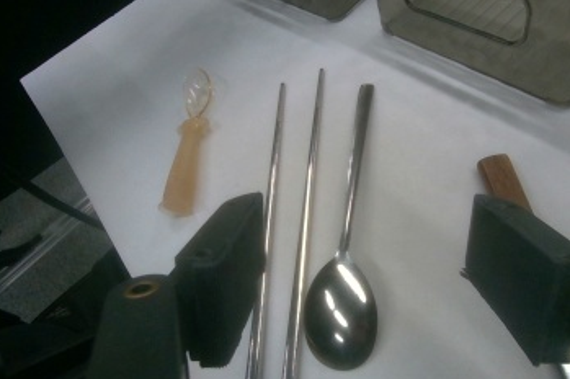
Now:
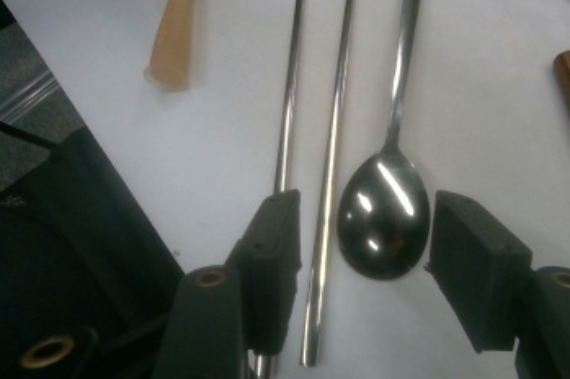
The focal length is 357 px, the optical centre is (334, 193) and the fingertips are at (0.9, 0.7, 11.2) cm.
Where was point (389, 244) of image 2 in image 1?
[349, 335]
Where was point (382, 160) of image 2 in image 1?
[341, 261]
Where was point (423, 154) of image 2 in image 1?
[375, 254]
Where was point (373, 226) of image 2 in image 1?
[335, 320]
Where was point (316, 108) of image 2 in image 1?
[289, 222]
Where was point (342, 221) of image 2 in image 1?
[308, 319]
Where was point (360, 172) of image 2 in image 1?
[323, 273]
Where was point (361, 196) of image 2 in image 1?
[325, 295]
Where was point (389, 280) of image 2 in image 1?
[351, 369]
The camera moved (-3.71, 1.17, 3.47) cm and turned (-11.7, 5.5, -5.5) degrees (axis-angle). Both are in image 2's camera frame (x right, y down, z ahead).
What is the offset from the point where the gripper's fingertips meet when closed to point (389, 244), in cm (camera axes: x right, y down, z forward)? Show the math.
In image 1: (349, 335)
Lens distortion: small
Without the rotation = (349, 335) rotated by (11.7, -5.5, 5.5) degrees = (305, 255)
Parallax in x = 305 - 389 = -84 px
Pixels from centre = 305 - 334 = -29 px
Depth = (focal length × move right - pixels from centre × move ahead) / parallax = (357 × (-3.71) - (-29) × 3.47) / (-84) = (-1324.47 - (-100.63)) / (-84) = -1223.84 / (-84) = 14.6 cm
Right of the camera = (x - centre x) × depth / focal length = (389 - 334) × 14.6 / 357 = 2.2 cm
Down from the camera = (y - centre y) × depth / focal length = (244 - 193) × 14.6 / 357 = 2.1 cm
Offset = (right, down, depth) - fingertips = (2.2, 2.1, 14.6) - (0.9, 0.7, 11.2) = (1.3, 1.4, 3.4) cm
Would the fingertips close on that exact spot? no
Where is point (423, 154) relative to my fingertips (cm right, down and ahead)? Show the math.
In image 1: (375, 254)
Lens distortion: small
Without the rotation = (375, 254) rotated by (11.7, -5.5, 5.5) degrees = (338, 182)
Parallax in x = 338 - 423 = -85 px
Pixels from centre = 338 - 334 = 4 px
Depth = (focal length × move right - pixels from centre × move ahead) / parallax = (357 × (-3.71) - 4 × 3.47) / (-85) = (-1324.47 - 13.88) / (-85) = -1338.35 / (-85) = 15.7 cm
Right of the camera = (x - centre x) × depth / focal length = (423 - 334) × 15.7 / 357 = 3.9 cm
Down from the camera = (y - centre y) × depth / focal length = (154 - 193) × 15.7 / 357 = -1.7 cm
Offset = (right, down, depth) - fingertips = (3.9, -1.7, 15.7) - (0.9, 0.7, 11.2) = (3.0, -2.4, 4.5) cm
Would the fingertips close on that exact spot? no
